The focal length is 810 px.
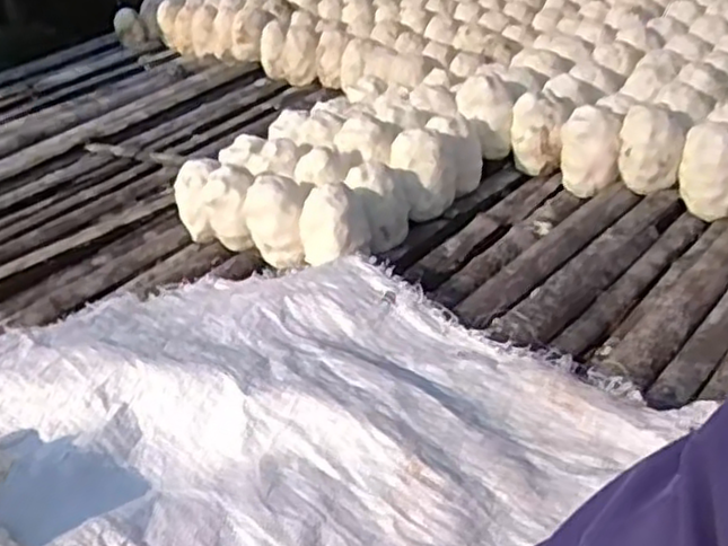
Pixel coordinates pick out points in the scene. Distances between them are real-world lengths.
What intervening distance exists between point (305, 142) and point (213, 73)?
532 mm

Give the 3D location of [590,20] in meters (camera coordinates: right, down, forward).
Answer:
(0.360, -0.400, 1.267)

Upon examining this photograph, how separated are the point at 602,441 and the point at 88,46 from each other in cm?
141.3

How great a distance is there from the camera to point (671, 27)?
120.8cm

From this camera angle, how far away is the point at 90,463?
73.5 centimetres

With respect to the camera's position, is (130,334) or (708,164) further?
(708,164)

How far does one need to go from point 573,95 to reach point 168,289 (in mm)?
584

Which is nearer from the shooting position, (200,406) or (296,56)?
(200,406)

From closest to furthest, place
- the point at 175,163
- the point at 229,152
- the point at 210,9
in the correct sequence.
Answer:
the point at 229,152
the point at 175,163
the point at 210,9

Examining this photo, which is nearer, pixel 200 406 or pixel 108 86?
pixel 200 406

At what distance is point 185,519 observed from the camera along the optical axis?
26.53 inches

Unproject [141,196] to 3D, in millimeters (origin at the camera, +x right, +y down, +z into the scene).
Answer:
(-327, -112, 1215)

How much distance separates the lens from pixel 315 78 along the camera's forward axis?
144.5cm

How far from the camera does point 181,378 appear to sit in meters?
0.763

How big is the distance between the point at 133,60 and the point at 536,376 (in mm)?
1253

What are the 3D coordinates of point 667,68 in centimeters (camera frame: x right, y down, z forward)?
(41.0, -27.7, 107.4)

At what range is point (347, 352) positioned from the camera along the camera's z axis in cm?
79.3

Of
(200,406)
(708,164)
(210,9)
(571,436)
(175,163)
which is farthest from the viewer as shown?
(210,9)

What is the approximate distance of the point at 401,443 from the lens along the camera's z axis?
2.260 feet

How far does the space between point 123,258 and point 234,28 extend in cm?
61.8

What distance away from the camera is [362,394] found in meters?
0.731

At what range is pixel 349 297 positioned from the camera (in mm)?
845

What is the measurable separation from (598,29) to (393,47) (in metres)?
0.335
